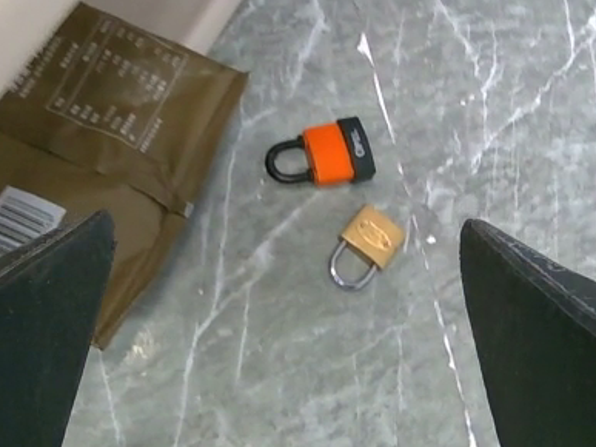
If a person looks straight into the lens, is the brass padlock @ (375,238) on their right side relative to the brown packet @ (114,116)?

no

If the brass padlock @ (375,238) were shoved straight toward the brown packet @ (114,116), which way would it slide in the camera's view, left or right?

left

